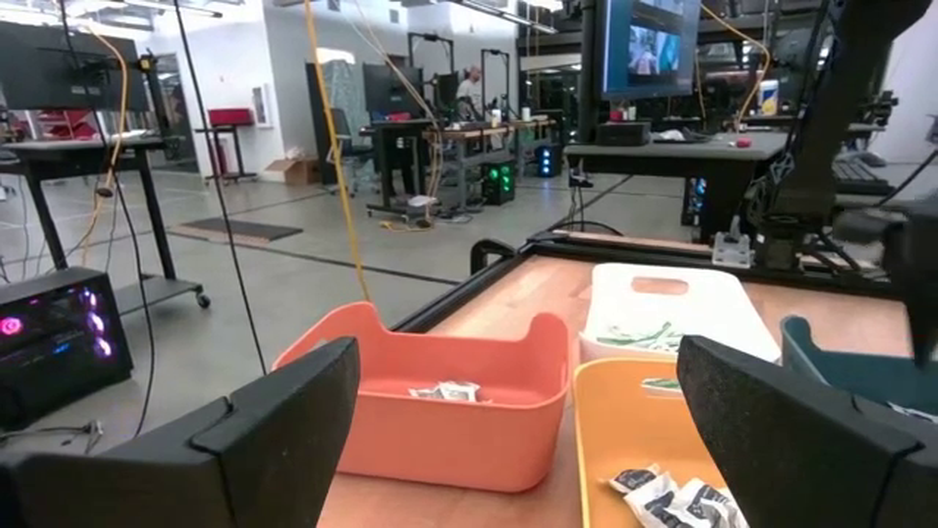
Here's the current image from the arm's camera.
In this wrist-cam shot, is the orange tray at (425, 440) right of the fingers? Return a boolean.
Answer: False
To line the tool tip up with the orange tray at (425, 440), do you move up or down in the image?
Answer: down
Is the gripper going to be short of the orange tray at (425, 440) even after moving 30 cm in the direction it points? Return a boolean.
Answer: False
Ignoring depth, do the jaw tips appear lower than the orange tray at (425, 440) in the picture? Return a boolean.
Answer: False
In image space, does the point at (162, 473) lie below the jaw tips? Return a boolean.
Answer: True
